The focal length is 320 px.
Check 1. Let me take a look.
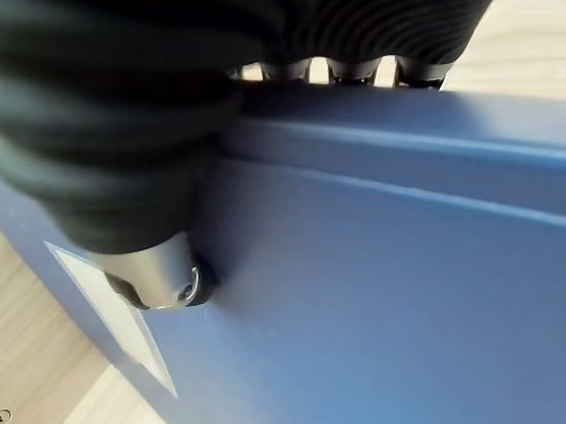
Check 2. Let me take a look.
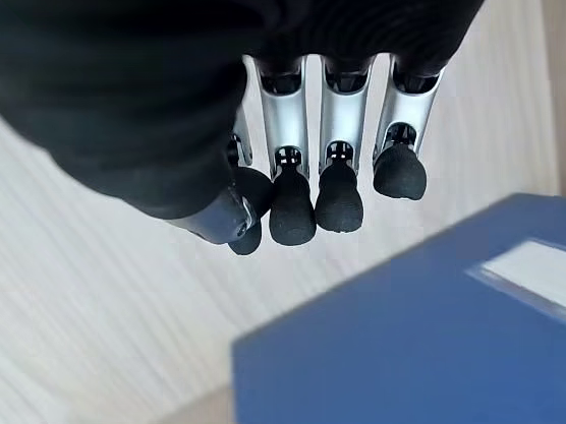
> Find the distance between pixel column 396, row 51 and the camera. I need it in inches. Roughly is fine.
3 inches.
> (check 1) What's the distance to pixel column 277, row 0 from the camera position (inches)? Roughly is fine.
2 inches.
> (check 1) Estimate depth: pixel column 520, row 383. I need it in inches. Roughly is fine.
3 inches.
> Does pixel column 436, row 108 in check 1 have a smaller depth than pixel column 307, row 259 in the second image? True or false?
True.
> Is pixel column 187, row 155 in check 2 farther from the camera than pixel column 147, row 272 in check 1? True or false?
False.
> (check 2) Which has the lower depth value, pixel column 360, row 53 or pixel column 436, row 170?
Pixel column 360, row 53.
